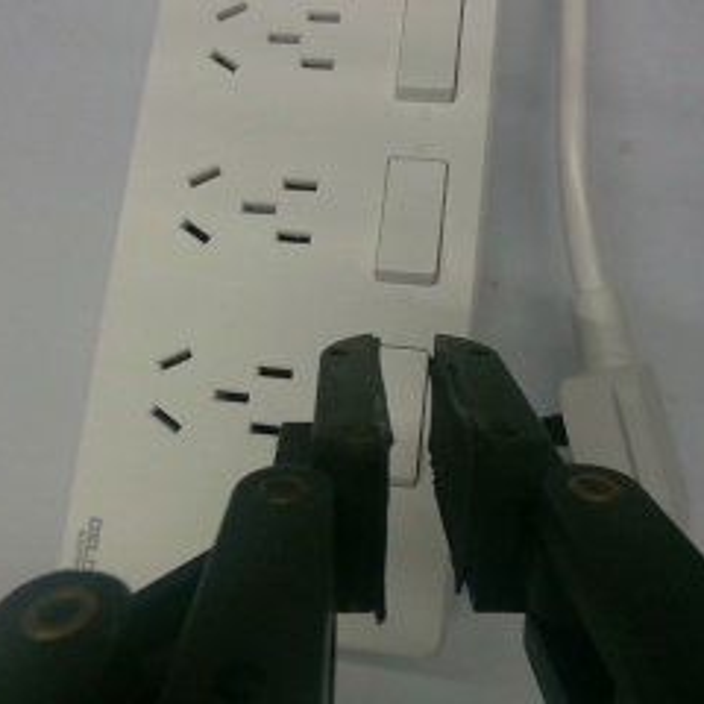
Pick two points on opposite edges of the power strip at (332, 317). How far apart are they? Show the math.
Real size ≈ 8.4 cm
Edge pixels: (106, 297), (468, 329)
Size in the image = √((468 - 106)² + (329 - 297)²) = 363 px
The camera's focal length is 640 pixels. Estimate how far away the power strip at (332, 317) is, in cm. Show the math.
Depth = focal length · real size / size in the image = 640 · 8.4 / 363 = 14.8 cm
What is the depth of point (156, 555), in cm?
13.8
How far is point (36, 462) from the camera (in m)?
0.170
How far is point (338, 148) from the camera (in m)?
0.149
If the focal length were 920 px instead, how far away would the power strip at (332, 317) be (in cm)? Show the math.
Depth = focal length · real size / size in the image = 920 · 8.4 / 363 = 21.3 cm
